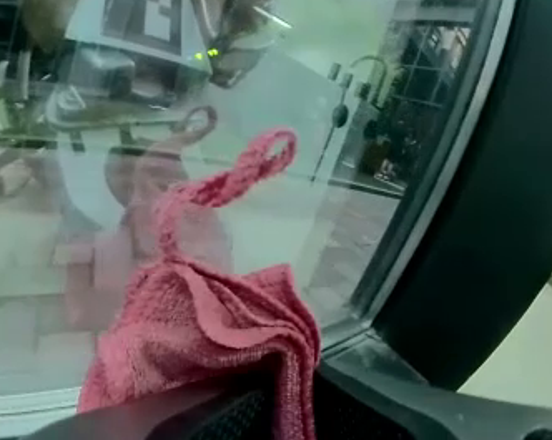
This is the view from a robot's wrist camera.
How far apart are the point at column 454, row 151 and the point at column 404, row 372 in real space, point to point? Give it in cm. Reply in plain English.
Straight-line distance, the point at column 454, row 151 to the point at column 404, row 372: 18.6 cm.

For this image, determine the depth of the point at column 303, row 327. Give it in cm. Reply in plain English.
The point at column 303, row 327 has a depth from the camera of 9.0 cm.

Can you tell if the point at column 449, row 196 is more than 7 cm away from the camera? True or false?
true

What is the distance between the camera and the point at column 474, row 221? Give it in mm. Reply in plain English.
The camera is separated from the point at column 474, row 221 by 157 mm.

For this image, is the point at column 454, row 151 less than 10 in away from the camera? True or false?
true

